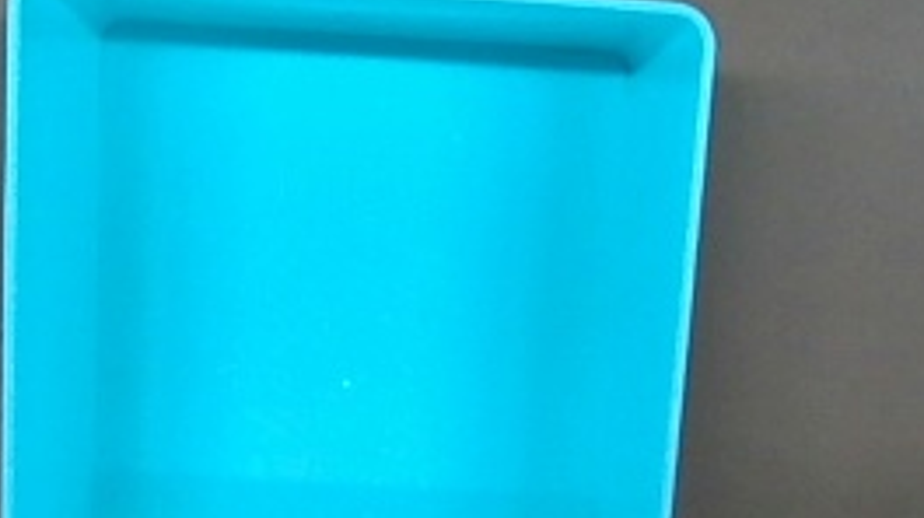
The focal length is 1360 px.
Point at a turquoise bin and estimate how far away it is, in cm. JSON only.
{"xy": [348, 239], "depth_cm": 55.1}
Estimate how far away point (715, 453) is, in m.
0.568
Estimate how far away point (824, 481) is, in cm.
57.0
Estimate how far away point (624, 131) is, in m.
0.542
